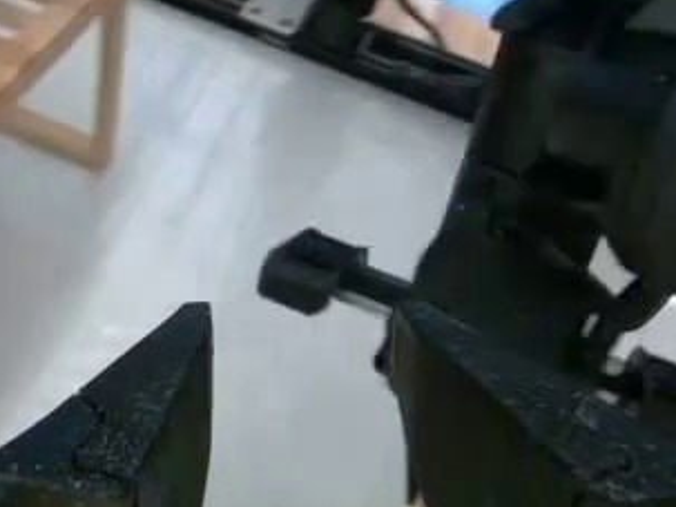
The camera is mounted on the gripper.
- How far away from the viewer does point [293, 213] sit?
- 56.1 centimetres
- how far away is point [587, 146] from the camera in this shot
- 23.2 centimetres
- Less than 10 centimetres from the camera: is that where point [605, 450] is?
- yes
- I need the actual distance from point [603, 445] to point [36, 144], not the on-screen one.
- 52.9 centimetres
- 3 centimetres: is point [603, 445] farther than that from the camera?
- yes
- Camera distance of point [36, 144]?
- 52.3 centimetres
